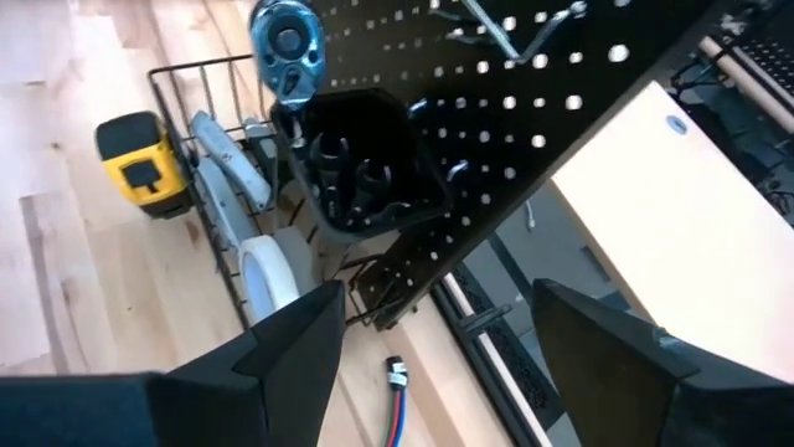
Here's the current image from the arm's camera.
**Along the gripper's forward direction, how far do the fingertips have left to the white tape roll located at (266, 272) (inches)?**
6.9 in

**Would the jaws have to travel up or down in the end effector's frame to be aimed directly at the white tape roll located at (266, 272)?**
down

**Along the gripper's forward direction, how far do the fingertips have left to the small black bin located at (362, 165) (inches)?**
6.0 in

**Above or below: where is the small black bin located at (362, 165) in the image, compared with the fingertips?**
above

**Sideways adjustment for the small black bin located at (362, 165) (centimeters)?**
left 3.3 cm

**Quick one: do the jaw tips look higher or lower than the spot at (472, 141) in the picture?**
lower

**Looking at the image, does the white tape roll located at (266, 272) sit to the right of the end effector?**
no

